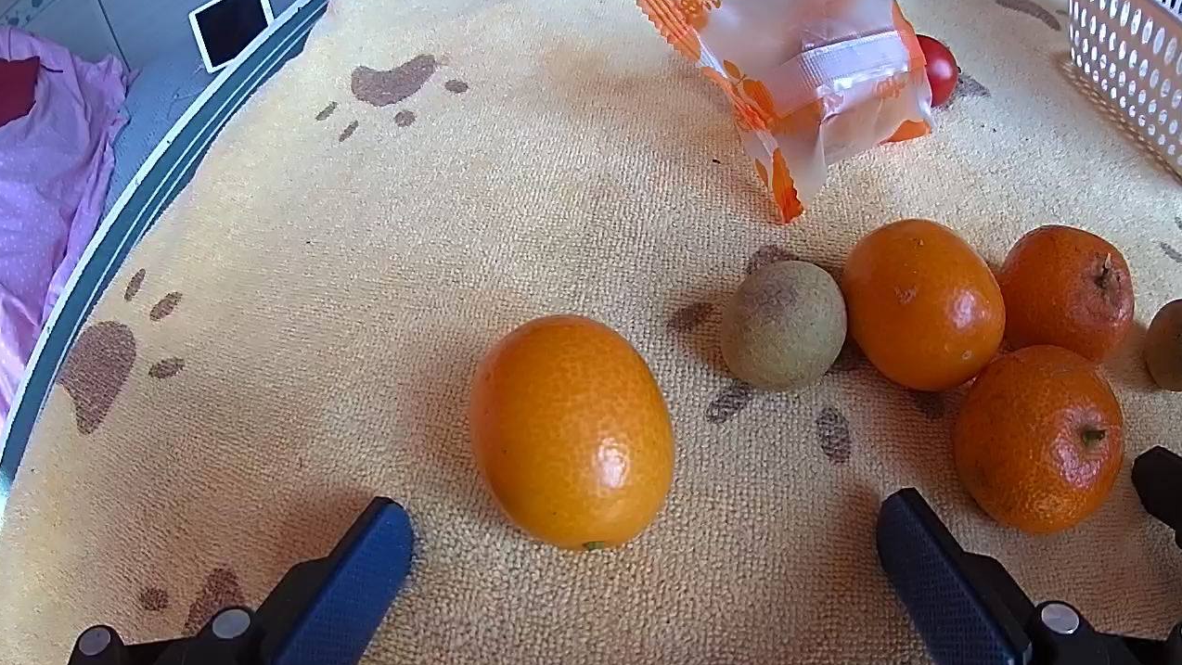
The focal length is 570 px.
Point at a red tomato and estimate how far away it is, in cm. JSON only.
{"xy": [939, 62], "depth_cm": 17.4}
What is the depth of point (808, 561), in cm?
10.5
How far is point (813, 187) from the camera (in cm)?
15.5
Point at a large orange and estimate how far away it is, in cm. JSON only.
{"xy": [568, 418], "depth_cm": 9.1}
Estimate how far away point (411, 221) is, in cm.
16.5
